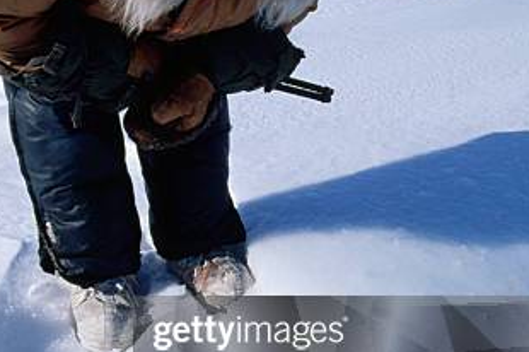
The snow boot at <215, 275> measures 0.14 metres across.
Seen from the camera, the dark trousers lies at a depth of 2.19 metres.
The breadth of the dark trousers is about 0.52 metres.
